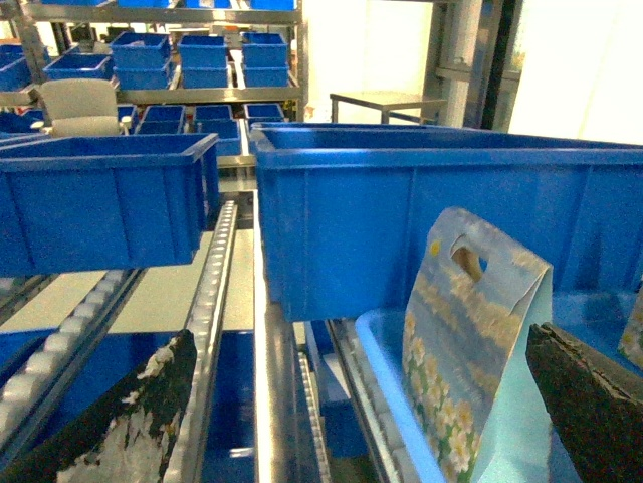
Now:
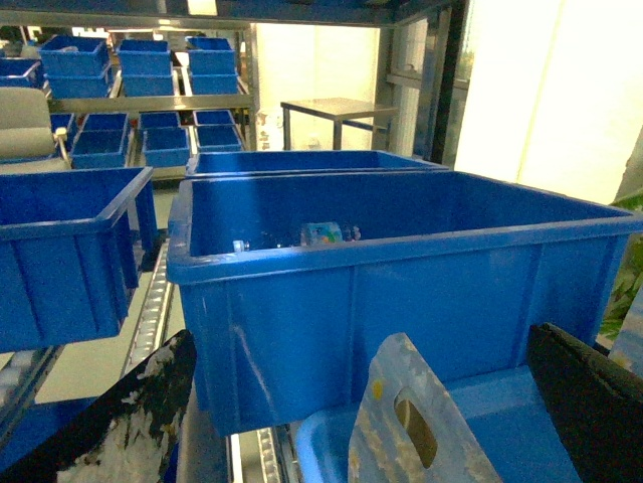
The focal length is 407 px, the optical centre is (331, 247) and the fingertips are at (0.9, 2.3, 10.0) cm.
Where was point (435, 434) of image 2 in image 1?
[487, 256]
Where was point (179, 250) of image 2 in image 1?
[265, 146]
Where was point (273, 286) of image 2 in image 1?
[344, 180]
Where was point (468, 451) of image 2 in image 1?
[515, 251]
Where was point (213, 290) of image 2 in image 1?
[293, 180]
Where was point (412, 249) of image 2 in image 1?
[465, 157]
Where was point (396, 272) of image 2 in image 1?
[450, 180]
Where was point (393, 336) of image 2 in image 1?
[449, 208]
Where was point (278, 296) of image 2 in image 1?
[348, 190]
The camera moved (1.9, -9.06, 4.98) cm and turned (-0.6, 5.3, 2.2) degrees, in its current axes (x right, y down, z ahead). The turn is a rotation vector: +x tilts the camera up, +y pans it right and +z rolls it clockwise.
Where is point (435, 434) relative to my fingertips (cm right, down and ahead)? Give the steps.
Same point in image 1: (487, 256)
Lens distortion: small
Without the rotation = (487, 256) rotated by (0.6, -5.3, -2.2) degrees = (445, 246)
Parallax in y = 246 - 434 = -188 px
Pixels from centre = 246 - 247 = -1 px
Depth = (focal length × move down - pixels from centre × move ahead) / parallax = (407 × (-9.06) - (-1) × 4.98) / (-188) = (-3687.42 - (-4.98)) / (-188) = -3682.44 / (-188) = 19.6 cm
Right of the camera = (x - centre x) × depth / focal length = (435 - 331) × 19.6 / 407 = 5.0 cm
Down from the camera = (y - centre y) × depth / focal length = (434 - 247) × 19.6 / 407 = 9.0 cm
From the fingertips = (right, down, depth) - fingertips = (5.0, 9.0, 19.6) - (0.9, 2.3, 10.0) = (4.1, 6.7, 9.6) cm
Would the fingertips close on that exact spot? no
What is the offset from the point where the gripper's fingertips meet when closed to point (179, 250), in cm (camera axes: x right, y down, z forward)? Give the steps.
Same point in image 1: (265, 146)
Lens distortion: small
Without the rotation = (265, 146) rotated by (0.6, -5.3, -2.2) degrees = (221, 143)
Parallax in y = 143 - 250 = -107 px
Pixels from centre = 143 - 247 = -104 px
Depth = (focal length × move down - pixels from centre × move ahead) / parallax = (407 × (-9.06) - (-104) × 4.98) / (-107) = (-3687.42 - (-517.92)) / (-107) = -3169.5 / (-107) = 29.6 cm
Right of the camera = (x - centre x) × depth / focal length = (179 - 331) × 29.6 / 407 = -11.1 cm
Down from the camera = (y - centre y) × depth / focal length = (250 - 247) × 29.6 / 407 = 0.2 cm
From the fingertips = (right, down, depth) - fingertips = (-11.1, 0.2, 29.6) - (0.9, 2.3, 10.0) = (-12.0, -2.1, 19.6) cm
Would the fingertips close on that exact spot? no
